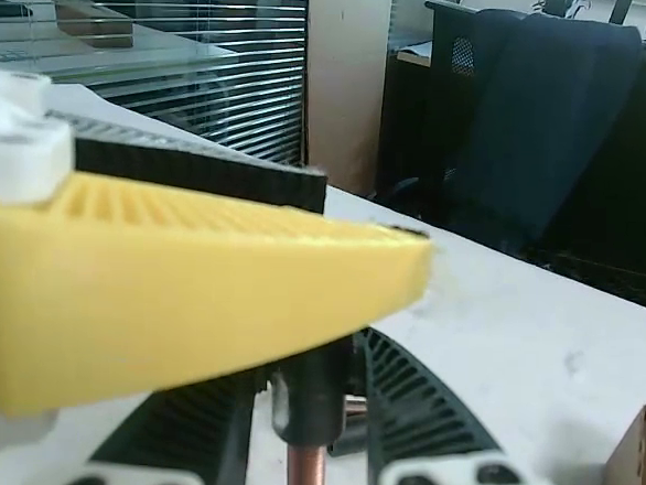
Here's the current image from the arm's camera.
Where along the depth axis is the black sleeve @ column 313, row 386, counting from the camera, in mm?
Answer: ~101 mm
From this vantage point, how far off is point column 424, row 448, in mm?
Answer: ~81 mm
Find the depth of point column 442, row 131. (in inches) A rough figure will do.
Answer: ~21 in
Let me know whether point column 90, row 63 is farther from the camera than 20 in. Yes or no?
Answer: yes
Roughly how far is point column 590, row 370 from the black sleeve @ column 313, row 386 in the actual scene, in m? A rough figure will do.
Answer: ~0.29 m
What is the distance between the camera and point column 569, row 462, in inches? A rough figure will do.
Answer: ~10 in
